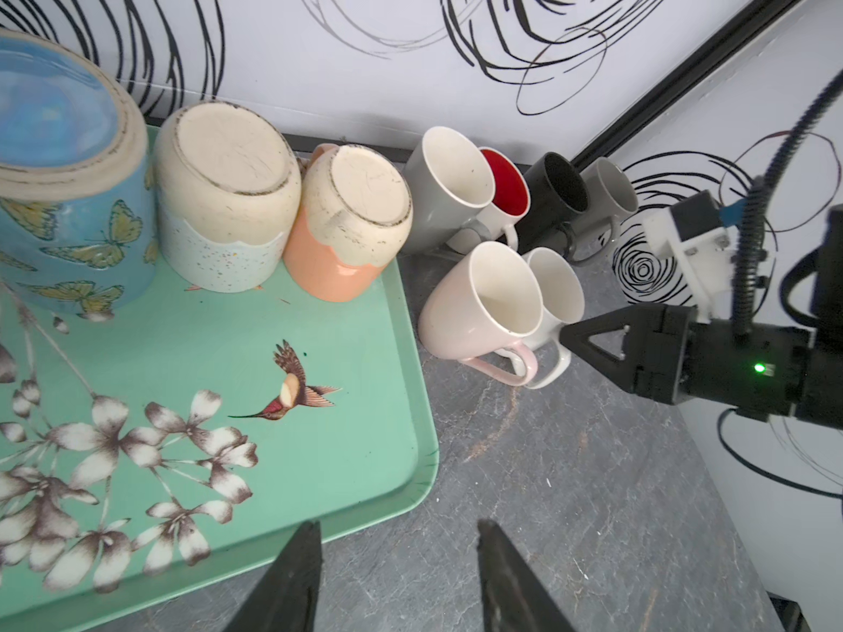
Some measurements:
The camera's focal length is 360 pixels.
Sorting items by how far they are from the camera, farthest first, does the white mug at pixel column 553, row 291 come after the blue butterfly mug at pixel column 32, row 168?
no

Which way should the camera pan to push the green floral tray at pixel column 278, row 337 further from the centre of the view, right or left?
right

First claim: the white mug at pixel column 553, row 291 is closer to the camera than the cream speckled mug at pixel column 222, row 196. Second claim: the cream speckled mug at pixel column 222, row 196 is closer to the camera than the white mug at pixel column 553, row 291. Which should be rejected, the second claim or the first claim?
the first claim

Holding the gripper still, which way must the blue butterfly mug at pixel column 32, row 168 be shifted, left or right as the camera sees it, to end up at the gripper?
right

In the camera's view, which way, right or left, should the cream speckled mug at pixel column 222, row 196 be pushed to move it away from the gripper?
left

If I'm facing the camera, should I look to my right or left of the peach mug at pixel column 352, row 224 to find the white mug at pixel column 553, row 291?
left

